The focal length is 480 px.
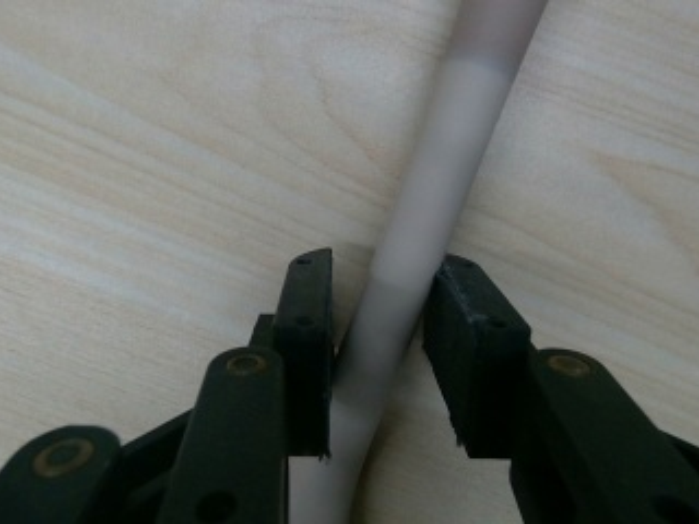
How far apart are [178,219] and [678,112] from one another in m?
0.118

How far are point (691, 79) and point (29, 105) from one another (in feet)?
0.499

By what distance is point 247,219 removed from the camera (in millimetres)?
109

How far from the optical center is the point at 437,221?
0.084m

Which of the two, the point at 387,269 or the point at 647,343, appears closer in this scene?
the point at 387,269

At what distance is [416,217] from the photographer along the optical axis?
8.4 centimetres

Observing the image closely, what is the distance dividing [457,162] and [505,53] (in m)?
0.021

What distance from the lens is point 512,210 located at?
0.364 feet

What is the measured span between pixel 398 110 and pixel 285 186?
0.103 ft

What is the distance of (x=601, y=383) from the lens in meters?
0.065

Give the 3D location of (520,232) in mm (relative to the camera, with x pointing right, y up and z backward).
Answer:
(40, 7, -111)

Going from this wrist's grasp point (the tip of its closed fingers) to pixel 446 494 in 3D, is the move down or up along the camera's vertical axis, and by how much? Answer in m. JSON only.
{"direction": "down", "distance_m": 0.050}

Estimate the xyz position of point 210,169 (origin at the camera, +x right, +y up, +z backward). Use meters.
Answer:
(-0.032, 0.021, -0.108)

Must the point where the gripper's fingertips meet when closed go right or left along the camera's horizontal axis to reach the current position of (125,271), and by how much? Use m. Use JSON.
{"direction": "left", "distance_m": 0.059}

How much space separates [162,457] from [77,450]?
1.1cm

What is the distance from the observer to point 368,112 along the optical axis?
10.9cm

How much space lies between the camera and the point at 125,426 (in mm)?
112

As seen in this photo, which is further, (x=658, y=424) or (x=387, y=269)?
(x=658, y=424)

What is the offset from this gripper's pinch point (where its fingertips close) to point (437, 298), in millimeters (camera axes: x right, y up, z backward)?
(9, 0, 26)

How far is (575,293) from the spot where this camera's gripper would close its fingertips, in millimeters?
47

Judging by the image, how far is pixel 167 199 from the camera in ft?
0.356

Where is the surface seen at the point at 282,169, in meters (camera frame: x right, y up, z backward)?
(-0.015, 0.021, -0.109)

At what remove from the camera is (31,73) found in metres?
0.106

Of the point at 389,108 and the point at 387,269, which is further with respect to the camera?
the point at 389,108

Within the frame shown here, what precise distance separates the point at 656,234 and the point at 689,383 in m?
0.037
